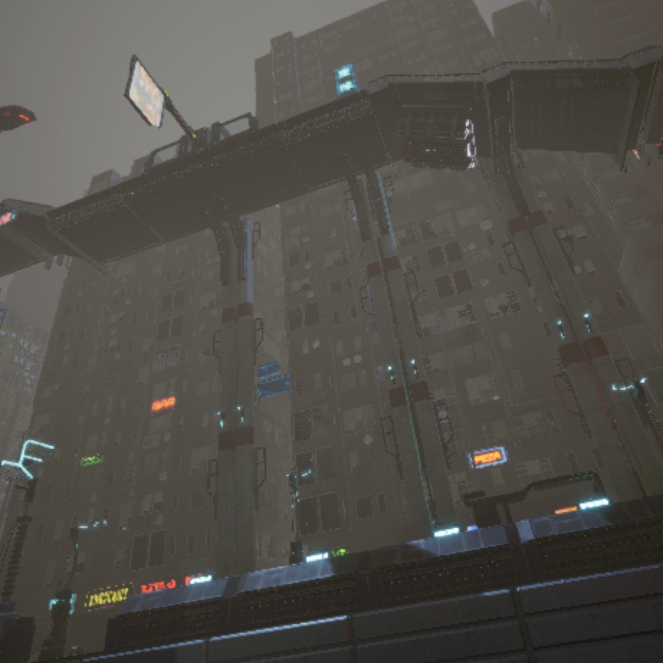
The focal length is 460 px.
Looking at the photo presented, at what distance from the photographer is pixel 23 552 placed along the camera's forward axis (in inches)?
1426

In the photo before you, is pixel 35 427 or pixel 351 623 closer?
pixel 351 623

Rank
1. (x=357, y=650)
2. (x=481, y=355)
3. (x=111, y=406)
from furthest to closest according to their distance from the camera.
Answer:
(x=111, y=406)
(x=481, y=355)
(x=357, y=650)

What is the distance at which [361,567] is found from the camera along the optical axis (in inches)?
721

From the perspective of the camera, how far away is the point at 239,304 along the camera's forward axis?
32.5m

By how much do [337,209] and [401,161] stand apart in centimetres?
763

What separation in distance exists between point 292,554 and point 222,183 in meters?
23.8

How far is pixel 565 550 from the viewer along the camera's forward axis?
15.9m

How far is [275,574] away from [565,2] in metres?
56.1

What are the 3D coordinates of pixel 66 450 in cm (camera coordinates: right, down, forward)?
(-2251, 1024, 4158)

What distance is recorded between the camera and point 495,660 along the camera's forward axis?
14.7m

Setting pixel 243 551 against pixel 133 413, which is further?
pixel 133 413

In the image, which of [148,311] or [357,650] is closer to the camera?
[357,650]

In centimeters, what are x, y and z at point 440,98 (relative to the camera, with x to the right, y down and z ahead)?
(643, -1356, 2637)

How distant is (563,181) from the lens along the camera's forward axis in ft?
111

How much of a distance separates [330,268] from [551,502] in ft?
82.0

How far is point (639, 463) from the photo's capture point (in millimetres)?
19292

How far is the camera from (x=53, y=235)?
114 ft

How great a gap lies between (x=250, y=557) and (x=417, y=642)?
35.8ft

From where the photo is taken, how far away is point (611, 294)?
28452 millimetres

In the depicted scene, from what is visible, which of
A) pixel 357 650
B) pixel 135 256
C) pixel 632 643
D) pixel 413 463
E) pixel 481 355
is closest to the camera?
pixel 632 643

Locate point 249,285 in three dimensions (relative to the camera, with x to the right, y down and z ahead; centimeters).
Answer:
(-567, -327, 3322)

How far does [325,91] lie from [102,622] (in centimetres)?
5202
